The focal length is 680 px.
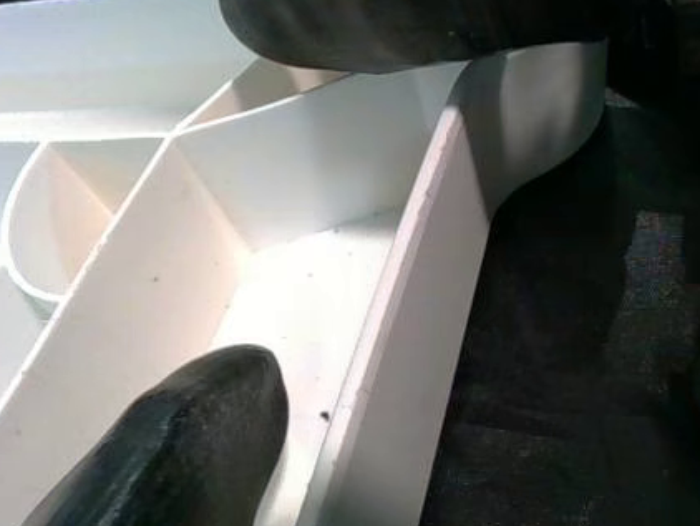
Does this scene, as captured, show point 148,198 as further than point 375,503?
Yes

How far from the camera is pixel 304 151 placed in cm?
12.9

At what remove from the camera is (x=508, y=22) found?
0.090 metres

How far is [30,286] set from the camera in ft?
0.388

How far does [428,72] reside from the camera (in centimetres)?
10.4

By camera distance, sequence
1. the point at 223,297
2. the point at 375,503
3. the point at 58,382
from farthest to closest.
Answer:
the point at 223,297 → the point at 58,382 → the point at 375,503

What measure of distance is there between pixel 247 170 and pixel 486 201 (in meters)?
0.047

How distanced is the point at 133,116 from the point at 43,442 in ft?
0.405

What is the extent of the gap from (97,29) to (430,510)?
15.2 centimetres

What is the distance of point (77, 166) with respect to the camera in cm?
13.7

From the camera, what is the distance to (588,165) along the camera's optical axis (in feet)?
0.420

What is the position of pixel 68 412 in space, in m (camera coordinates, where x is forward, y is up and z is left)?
(0.102, -0.022, 0.040)

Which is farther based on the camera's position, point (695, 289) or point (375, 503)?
point (695, 289)

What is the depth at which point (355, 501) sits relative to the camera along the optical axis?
0.068m

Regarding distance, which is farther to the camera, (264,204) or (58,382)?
(264,204)

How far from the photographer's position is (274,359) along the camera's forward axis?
0.327 feet

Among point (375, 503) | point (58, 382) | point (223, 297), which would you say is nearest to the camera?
point (375, 503)

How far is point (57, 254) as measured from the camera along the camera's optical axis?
130mm

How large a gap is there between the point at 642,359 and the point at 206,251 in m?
0.083

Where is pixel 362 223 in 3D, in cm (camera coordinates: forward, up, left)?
(14.1, 0.8, -0.3)

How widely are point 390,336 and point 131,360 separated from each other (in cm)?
5.7

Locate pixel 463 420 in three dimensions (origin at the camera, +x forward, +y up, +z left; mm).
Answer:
(102, -24, -18)

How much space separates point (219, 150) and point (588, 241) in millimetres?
69
